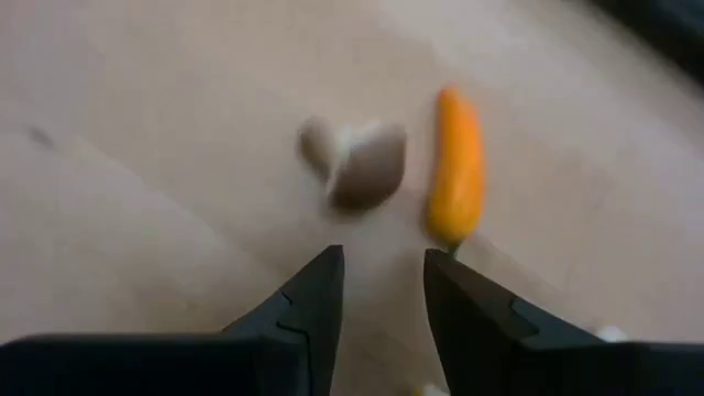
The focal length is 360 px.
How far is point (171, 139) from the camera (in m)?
0.11
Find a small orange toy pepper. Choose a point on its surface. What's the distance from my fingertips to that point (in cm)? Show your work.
Where the fingertips would meet: at (389, 261), depth ≈ 10.9 cm
Small orange toy pepper: at (455, 165), depth ≈ 11.1 cm
Ahead = object depth - fingertip depth = 11.1 - 10.9 = 0.2 cm
Right of the fingertips ≈ 2.1 cm
Down from the fingertips ≈ -2.9 cm
Straight-line distance = √(ahead² + right² + down²) = √(0.2² + 2.1² + (-2.9)²) = 3.6 cm
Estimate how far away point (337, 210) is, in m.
0.11
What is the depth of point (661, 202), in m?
0.13
